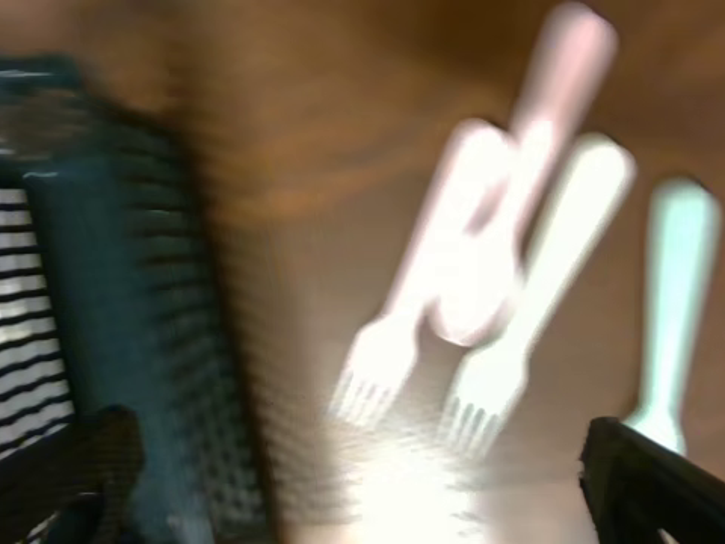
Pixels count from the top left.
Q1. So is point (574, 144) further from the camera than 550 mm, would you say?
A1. no

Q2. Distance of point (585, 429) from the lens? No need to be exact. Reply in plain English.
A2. Point (585, 429) lies at roughly 238 mm from the camera.

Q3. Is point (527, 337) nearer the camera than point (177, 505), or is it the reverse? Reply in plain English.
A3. In this photo, of point (527, 337) and point (177, 505), the one closer to the camera is point (177, 505).

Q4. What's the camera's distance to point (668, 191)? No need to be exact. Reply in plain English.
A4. Point (668, 191) appears at a camera distance of 219 mm.

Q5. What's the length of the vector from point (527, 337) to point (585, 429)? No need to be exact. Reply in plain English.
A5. distance from point (527, 337) to point (585, 429) is roughly 53 mm

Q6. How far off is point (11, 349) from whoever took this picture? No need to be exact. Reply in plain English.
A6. Point (11, 349) lies at roughly 254 mm from the camera.

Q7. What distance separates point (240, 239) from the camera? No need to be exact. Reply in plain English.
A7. In this image, the depth of point (240, 239) is roughly 263 mm.

